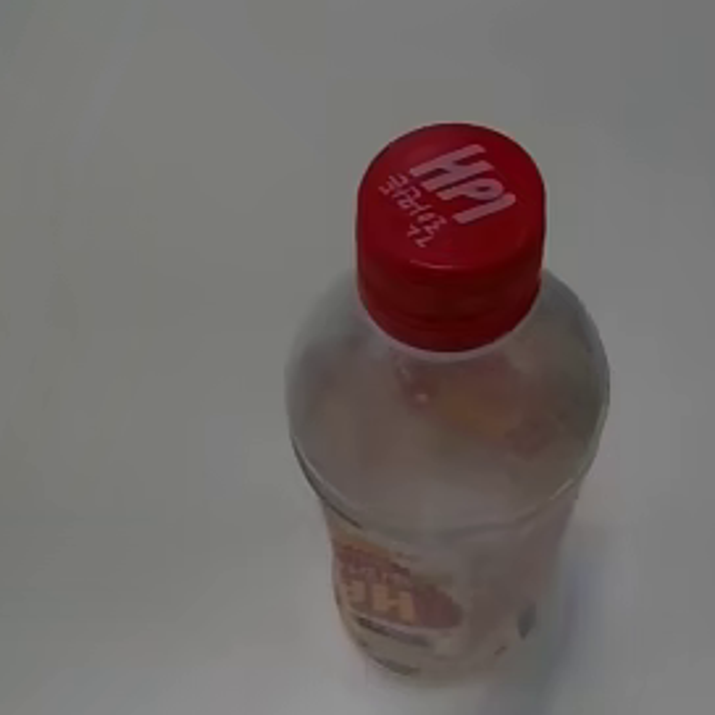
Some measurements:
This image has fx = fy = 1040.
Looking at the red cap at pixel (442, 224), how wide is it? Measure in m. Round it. 0.03 m
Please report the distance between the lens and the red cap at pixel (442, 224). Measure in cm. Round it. 16 cm
